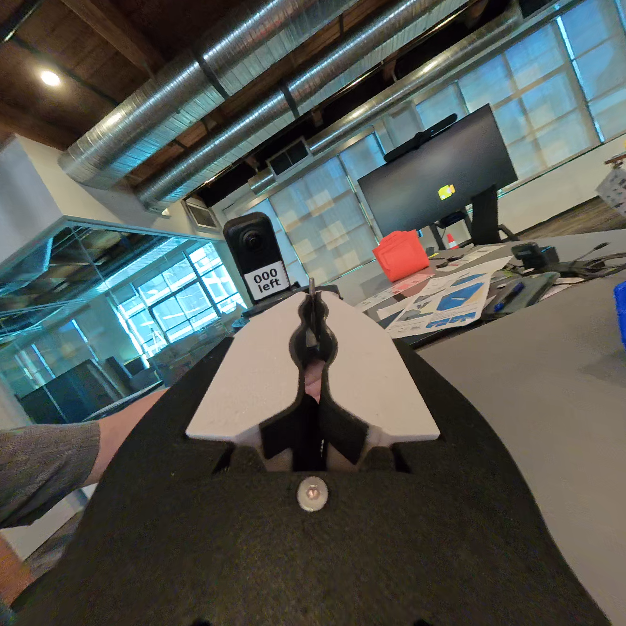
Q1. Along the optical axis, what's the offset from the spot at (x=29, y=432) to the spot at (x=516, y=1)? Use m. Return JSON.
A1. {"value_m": 2.96}

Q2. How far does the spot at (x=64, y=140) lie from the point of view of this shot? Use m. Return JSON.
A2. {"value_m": 2.61}

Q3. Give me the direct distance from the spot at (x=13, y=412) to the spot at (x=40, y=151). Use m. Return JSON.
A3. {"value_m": 2.40}

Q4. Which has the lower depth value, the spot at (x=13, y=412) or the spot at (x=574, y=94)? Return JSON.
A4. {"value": "spot at (x=13, y=412)"}

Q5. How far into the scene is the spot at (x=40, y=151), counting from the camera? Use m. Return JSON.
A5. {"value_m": 2.32}

